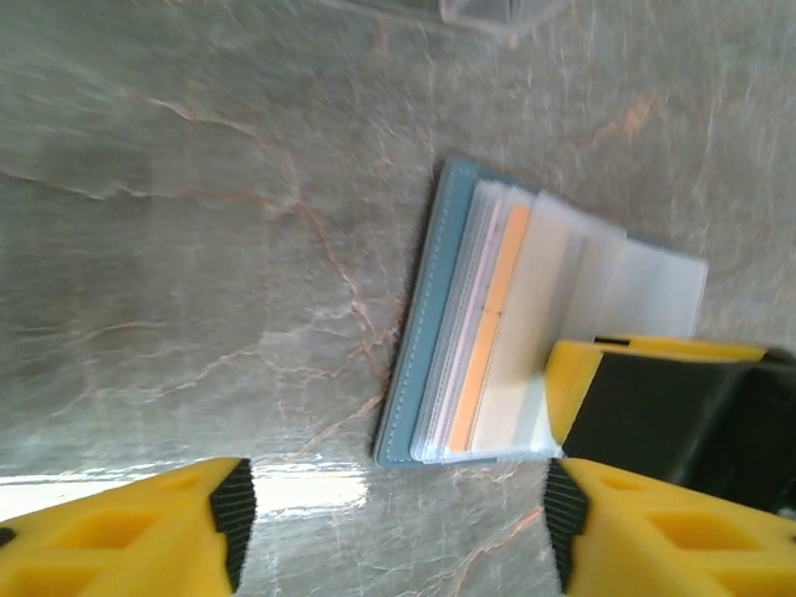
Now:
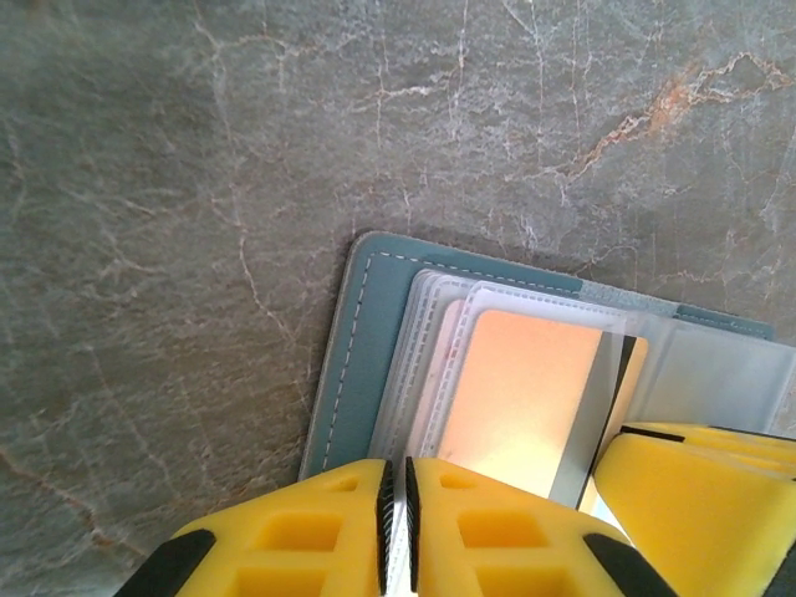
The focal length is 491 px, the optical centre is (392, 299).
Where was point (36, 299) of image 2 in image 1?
[352, 170]
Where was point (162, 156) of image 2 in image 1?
[406, 111]
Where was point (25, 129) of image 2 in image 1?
[362, 92]
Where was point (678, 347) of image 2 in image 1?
[645, 264]
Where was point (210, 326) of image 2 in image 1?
[414, 199]
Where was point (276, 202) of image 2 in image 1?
[447, 140]
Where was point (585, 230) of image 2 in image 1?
[589, 184]
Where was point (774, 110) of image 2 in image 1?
[694, 128]
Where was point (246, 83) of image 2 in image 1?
[441, 82]
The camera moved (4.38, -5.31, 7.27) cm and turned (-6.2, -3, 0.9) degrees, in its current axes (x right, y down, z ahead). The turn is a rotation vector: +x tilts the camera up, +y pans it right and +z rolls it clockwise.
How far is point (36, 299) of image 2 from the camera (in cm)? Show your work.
Same point in image 1: (352, 170)
Lens distortion: small
With the camera's turn undone = (352, 170) rotated by (6.2, 3, -0.9) degrees = (374, 112)
Parallax in x = 374 - 36 = 338 px
Pixels from centre = 374 - 392 = -18 px
Depth = (focal length · move right - pixels from centre · move ahead) / parallax = (491 · 4.38 - (-18) · 7.27) / 338 = (2150.58 - (-130.86)) / 338 = 2281.44 / 338 = 6.7 cm
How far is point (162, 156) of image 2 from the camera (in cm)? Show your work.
Same point in image 1: (406, 111)
Lens distortion: small
With the camera's turn undone = (406, 111) rotated by (6.2, 3, -0.9) degrees = (430, 46)
Parallax in x = 430 - 162 = 268 px
Pixels from centre = 430 - 392 = 38 px
Depth = (focal length · move right - pixels from centre · move ahead) / parallax = (491 · 4.38 - 38 · 7.27) / 268 = (2150.58 - 276.26) / 268 = 1874.32 / 268 = 7.0 cm
